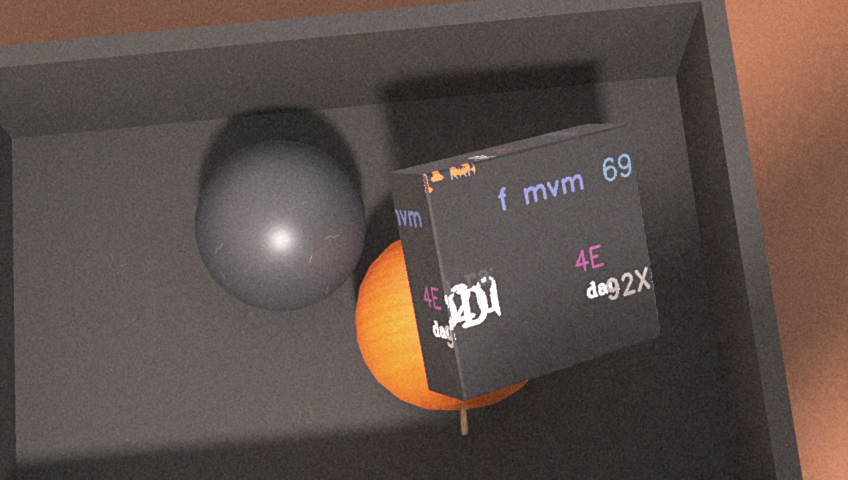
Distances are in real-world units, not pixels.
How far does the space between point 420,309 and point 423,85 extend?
139mm

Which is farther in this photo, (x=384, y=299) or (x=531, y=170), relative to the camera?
(x=384, y=299)

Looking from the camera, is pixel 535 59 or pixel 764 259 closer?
pixel 764 259

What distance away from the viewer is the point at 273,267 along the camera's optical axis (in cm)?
56.5

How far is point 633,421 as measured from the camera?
60.2 cm

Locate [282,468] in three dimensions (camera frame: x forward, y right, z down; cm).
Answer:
(60.0, -5.6, 9.0)

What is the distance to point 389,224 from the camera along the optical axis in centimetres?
62.8

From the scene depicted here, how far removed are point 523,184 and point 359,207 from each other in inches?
3.66

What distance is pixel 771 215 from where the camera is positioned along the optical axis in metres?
0.628

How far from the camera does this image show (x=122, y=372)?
2.010 feet

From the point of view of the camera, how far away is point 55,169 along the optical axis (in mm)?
639

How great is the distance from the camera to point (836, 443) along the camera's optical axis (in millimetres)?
600

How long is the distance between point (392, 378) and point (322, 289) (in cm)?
4.7

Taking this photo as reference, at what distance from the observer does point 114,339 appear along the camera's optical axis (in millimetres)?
617

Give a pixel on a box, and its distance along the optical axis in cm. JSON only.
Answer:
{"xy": [525, 258], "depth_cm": 51.5}

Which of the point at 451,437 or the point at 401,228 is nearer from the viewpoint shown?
the point at 401,228

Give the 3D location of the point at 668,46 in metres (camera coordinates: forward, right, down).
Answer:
(0.613, 0.099, -0.078)

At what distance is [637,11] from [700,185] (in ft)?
0.259
